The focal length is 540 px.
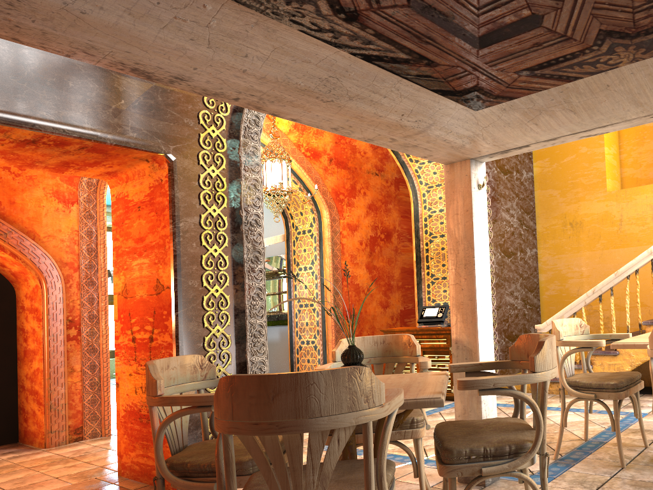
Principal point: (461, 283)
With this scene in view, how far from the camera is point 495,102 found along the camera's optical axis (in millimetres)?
3240

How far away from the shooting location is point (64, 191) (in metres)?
6.54

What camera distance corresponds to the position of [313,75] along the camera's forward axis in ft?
8.47

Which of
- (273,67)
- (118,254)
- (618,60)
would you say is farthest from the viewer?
(118,254)

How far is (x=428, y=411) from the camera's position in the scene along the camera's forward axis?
7.03 meters

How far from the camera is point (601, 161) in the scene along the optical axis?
29.4 feet

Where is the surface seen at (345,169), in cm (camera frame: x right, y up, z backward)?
(-217, 217, -1030)

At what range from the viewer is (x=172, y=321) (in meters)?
4.39

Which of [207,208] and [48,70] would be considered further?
[207,208]

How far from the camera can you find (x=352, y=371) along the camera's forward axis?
1998mm

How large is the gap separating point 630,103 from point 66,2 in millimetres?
2681

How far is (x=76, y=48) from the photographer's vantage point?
2113 mm

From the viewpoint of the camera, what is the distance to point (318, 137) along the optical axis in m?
9.74

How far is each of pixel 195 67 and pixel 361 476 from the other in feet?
6.24

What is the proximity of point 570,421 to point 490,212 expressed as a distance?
143 inches

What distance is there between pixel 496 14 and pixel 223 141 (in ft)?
11.1

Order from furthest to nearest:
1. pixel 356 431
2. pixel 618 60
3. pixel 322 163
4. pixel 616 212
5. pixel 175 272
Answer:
1. pixel 322 163
2. pixel 616 212
3. pixel 175 272
4. pixel 356 431
5. pixel 618 60

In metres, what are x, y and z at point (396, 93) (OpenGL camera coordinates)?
(-0.35, 1.03, -2.94)

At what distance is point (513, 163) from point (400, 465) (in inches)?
229

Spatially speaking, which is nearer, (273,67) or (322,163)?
(273,67)

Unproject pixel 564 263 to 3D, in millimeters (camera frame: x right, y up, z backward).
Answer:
(1826, 346, -9333)

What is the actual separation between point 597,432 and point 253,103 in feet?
14.3

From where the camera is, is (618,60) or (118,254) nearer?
(618,60)
